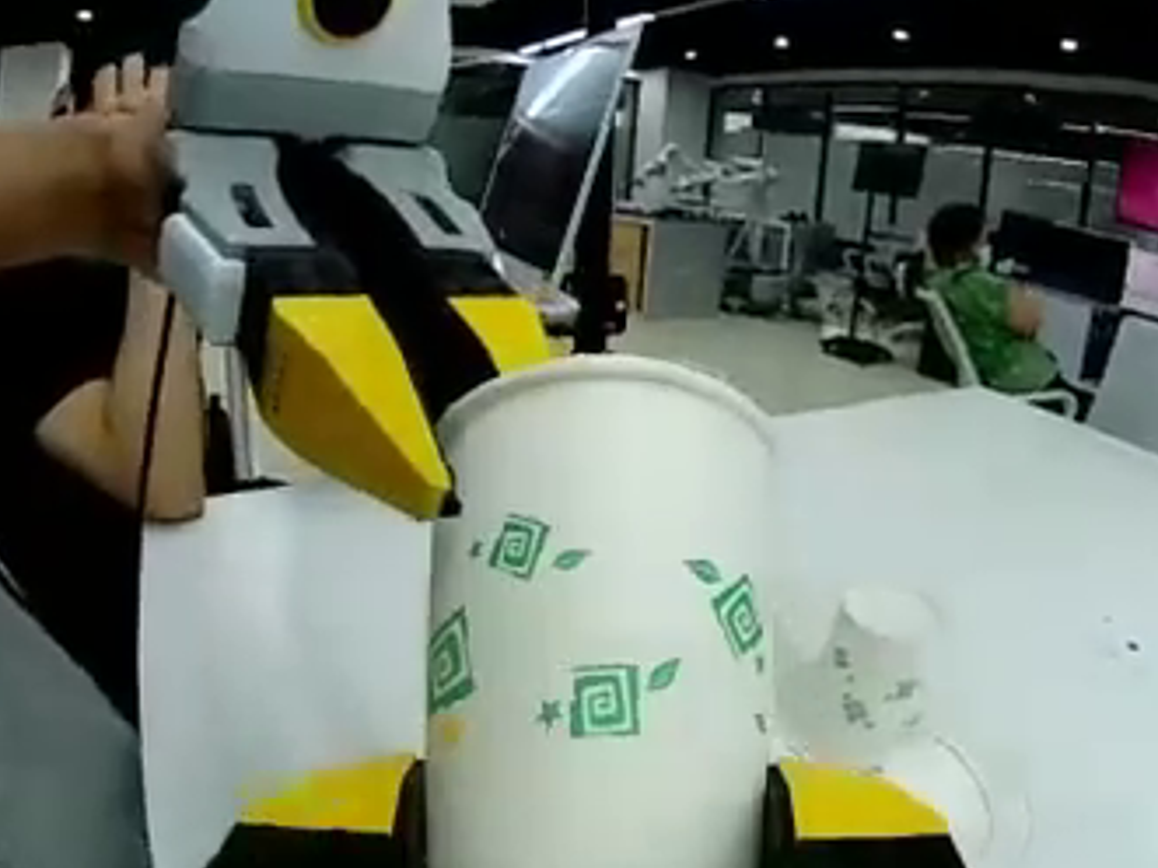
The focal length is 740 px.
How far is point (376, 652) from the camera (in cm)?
40.0
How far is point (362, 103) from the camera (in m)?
0.189
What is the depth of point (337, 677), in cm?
37.2
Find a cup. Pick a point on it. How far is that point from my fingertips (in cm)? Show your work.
Where the fingertips would meet: at (648, 710), depth ~ 12.8 cm
Cup: at (596, 568), depth ~ 10.3 cm
Forward = object depth - fingertip depth = 10.3 - 12.8 = -2.5 cm
Right of the fingertips ~ -1.0 cm
Down from the fingertips ~ -3.3 cm
Distance = sqrt(forward**2 + right**2 + down**2) = sqrt((-2.5)**2 + (-1.0)**2 + (-3.3)**2) = 4.3 cm
